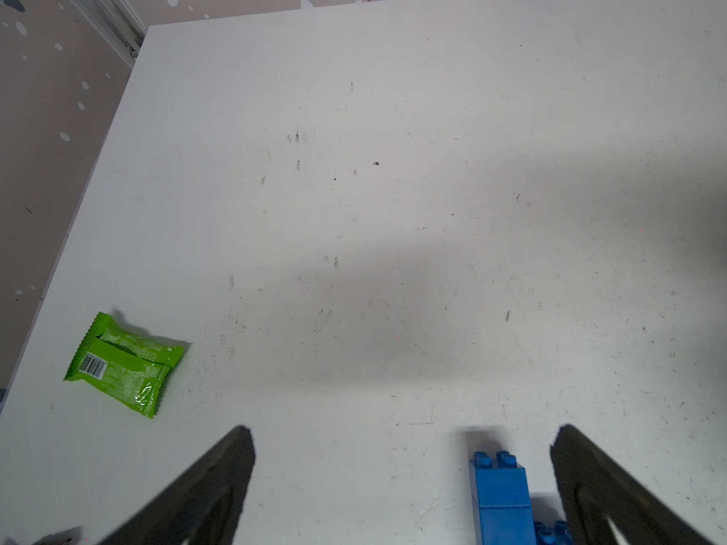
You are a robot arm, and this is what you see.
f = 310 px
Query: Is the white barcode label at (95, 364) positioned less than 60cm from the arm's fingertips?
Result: Yes
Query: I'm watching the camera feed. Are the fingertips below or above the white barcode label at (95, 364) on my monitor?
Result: Below
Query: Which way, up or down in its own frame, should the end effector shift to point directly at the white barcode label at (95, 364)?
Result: Down
